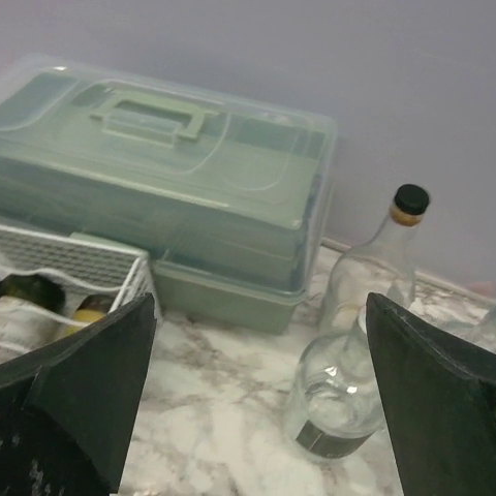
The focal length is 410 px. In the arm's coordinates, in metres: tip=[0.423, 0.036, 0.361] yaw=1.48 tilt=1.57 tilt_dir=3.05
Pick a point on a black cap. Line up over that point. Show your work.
Black cap: at (411, 198)
Where the gripper would land: (243, 430)
Offset right in the image: about 0.127 m
Offset up in the image: about 0.166 m
Image right, in the arm's axes = (cos(yaw), sin(yaw)) = (cos(1.48), sin(1.48)) = (0.091, 0.996)
Image up, in the arm's axes = (-sin(yaw), cos(yaw)) = (-0.996, 0.091)
Move = offset right * image right + offset up * image up = 0.127 * (0.091, 0.996) + 0.166 * (-0.996, 0.091) = (-0.154, 0.142) m
Goal = tip + move = (0.423, 0.036) + (-0.154, 0.142) = (0.269, 0.178) m
Distance to move = sqrt((-0.154)^2 + 0.142^2) = 0.209 m
Lined up already (within 0.02 m)? 0.209 >= 0.02, so no
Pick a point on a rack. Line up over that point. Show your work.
Rack: at (140, 277)
Where the gripper would land: (243, 430)
Offset right in the image: about -0.110 m
Offset up in the image: about 0.164 m
Image right, in the arm's axes = (cos(yaw), sin(yaw)) = (cos(1.48), sin(1.48)) = (0.091, 0.996)
Image up, in the arm's axes = (-sin(yaw), cos(yaw)) = (-0.996, 0.091)
Move = offset right * image right + offset up * image up = -0.110 * (0.091, 0.996) + 0.164 * (-0.996, 0.091) = (-0.173, -0.095) m
Goal = tip + move = (0.423, 0.036) + (-0.173, -0.095) = (0.250, -0.059) m
Distance to move = sqrt((-0.173)^2 + (-0.095)^2) = 0.197 m
Lined up already (within 0.02 m)? 0.197 >= 0.02, so no
